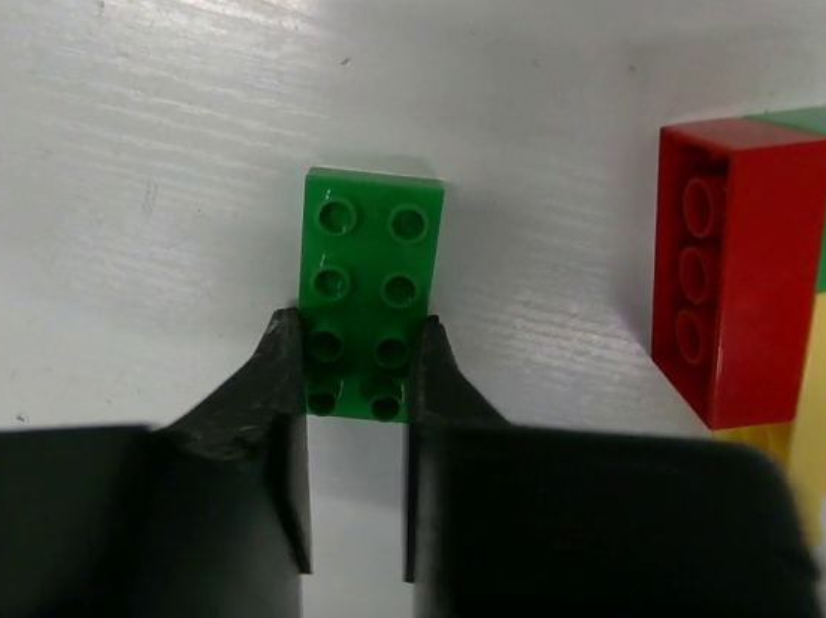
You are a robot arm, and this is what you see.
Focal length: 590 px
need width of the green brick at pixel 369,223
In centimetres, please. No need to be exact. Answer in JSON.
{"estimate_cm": 3}
